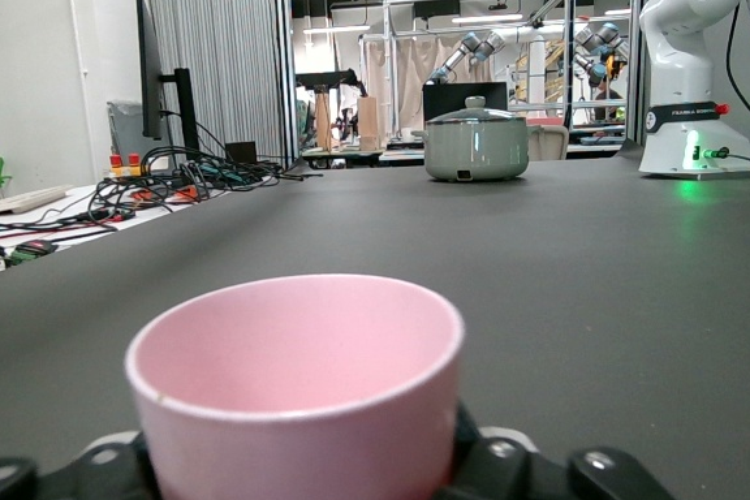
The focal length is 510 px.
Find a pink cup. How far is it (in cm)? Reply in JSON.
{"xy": [294, 399], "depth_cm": 14.0}
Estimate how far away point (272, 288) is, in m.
0.14
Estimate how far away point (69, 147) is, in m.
2.55
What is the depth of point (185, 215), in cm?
87.1
